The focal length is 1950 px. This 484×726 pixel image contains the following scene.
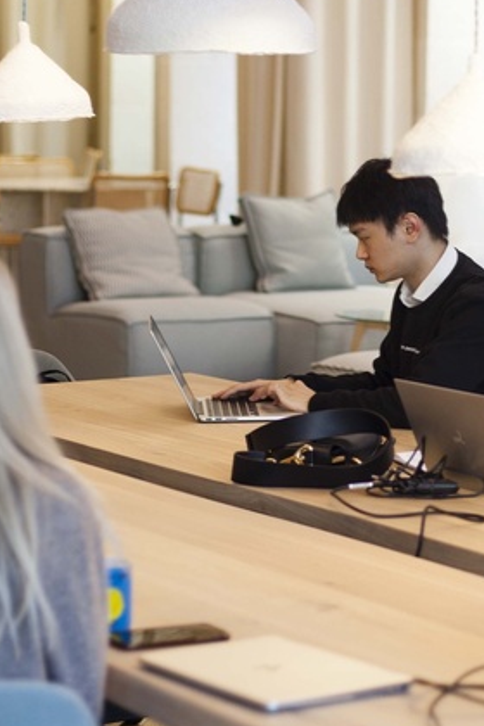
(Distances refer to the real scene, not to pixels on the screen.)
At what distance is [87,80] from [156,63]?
1.00 meters

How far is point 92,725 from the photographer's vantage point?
84.5 inches

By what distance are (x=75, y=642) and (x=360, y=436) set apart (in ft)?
5.06

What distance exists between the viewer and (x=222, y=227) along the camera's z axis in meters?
9.93

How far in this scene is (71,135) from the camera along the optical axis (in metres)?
15.3

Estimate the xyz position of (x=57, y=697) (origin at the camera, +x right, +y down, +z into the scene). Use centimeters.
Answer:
(-19, 35, 208)

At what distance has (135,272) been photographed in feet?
30.3

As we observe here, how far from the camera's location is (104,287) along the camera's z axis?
9.13 m

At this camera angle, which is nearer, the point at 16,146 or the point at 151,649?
the point at 151,649

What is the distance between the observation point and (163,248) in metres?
9.39

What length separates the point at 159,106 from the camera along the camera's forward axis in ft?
46.6

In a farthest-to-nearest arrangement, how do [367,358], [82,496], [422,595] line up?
[367,358] > [422,595] > [82,496]

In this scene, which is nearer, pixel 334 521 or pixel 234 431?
pixel 334 521

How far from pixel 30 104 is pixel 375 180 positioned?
779 mm

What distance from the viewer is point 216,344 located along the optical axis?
893cm

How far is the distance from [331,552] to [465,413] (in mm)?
550

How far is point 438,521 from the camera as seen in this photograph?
341 cm

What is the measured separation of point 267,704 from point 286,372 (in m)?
6.76

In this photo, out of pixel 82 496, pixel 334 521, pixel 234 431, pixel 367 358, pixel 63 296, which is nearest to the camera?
pixel 82 496

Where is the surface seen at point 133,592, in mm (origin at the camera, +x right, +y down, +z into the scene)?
(-160, 339, 2910)

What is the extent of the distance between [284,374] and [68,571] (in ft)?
22.4

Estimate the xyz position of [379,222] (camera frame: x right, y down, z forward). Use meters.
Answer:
(0.31, -0.31, 4.33)

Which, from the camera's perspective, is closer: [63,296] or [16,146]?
[63,296]
